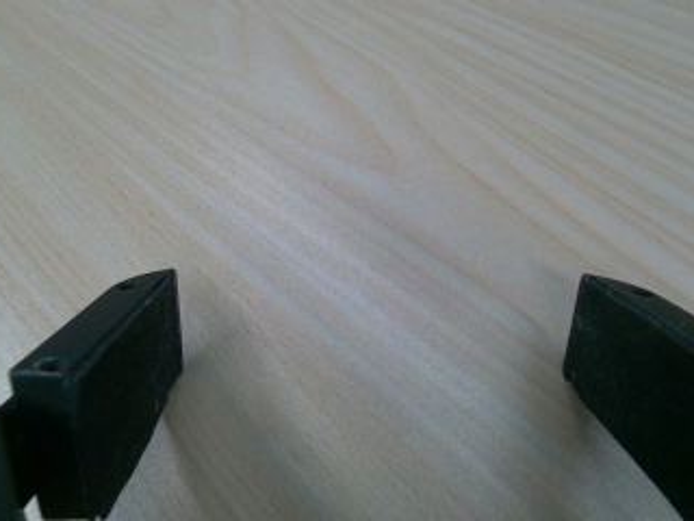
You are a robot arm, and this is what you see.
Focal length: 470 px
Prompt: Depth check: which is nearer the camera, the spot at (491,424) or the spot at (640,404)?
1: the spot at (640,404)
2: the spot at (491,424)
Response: 1

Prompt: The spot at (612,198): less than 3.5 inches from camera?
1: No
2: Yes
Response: 1

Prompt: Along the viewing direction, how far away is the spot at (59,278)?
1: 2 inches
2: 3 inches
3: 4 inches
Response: 3

